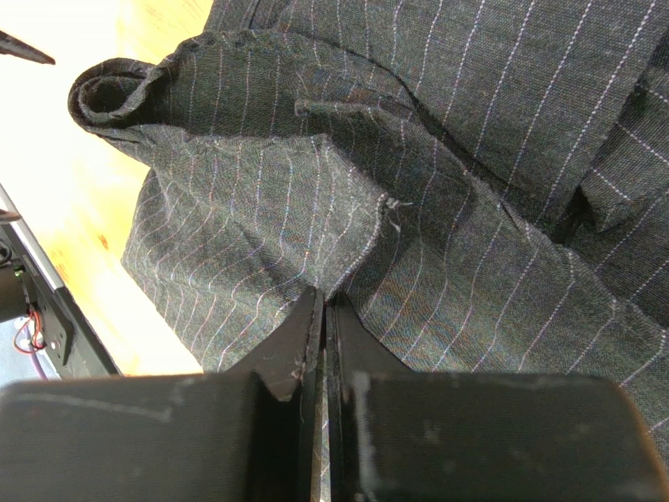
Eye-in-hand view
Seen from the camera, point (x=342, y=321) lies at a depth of 11 cm.
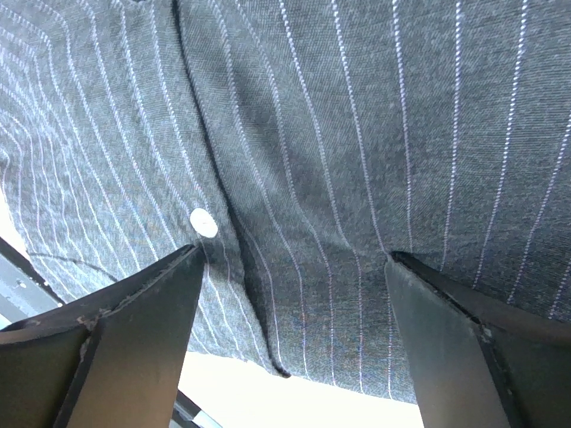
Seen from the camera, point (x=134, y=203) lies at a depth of 15 cm.
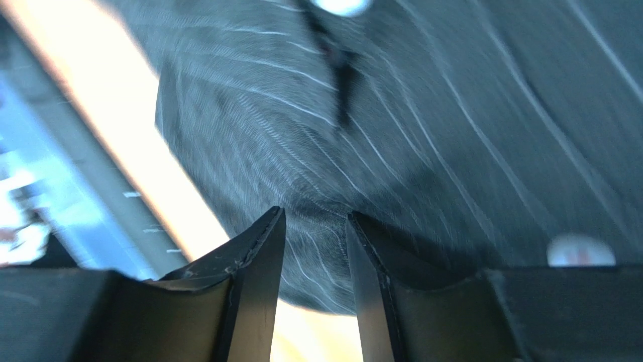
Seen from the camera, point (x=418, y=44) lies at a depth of 11 cm.
